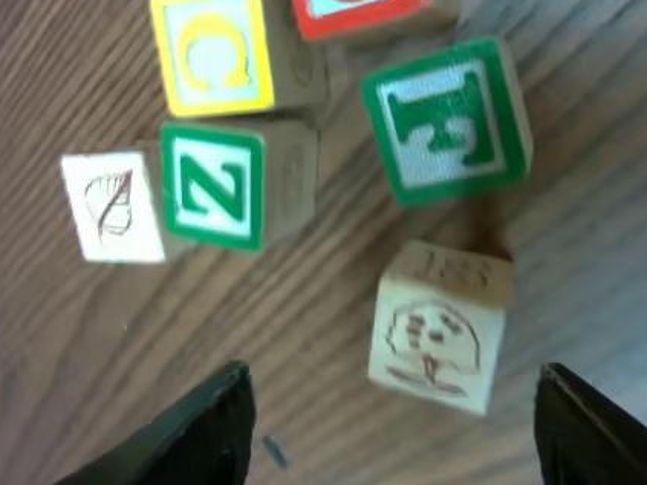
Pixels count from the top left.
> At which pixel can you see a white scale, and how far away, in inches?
There isn't a white scale in this view.
> For a student exercise: find the displacement, in the gripper frame, from the fingertips to the white leaf block seen at (113, 208).
Left by 3.0 inches, up by 0.6 inches, forward by 2.0 inches
> Where in the image can you see a pale picture block?
(433, 335)
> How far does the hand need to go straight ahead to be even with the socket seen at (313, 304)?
I don't see the socket anywhere in the frame.
